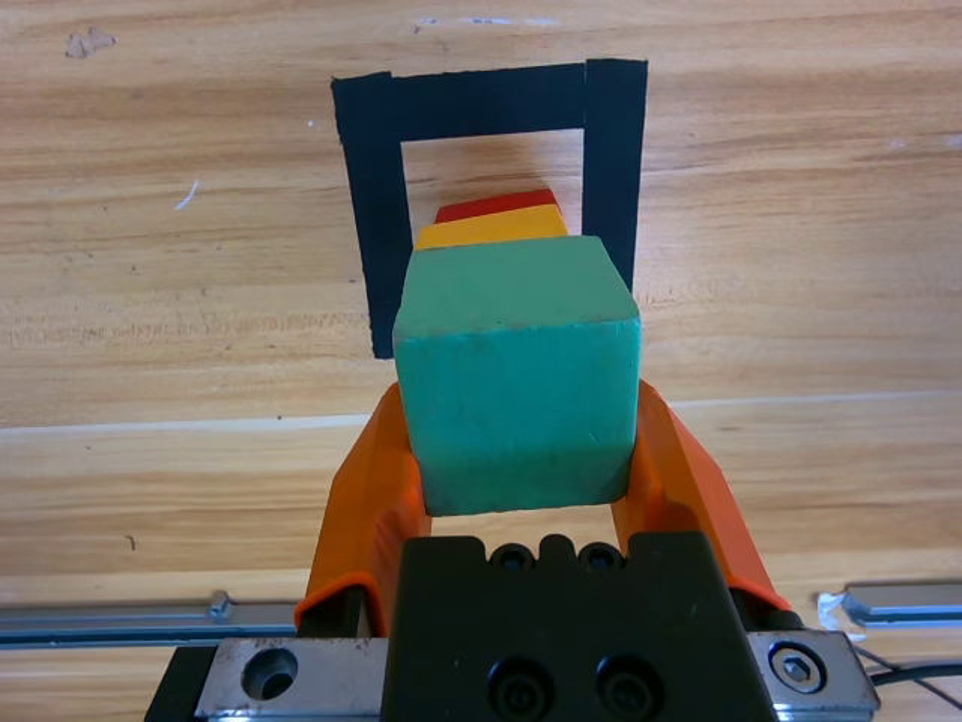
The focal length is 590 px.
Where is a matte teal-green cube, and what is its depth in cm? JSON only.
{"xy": [519, 331], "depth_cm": 9.5}
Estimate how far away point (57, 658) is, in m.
0.338
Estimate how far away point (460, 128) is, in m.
0.199
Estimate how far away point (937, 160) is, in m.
0.201
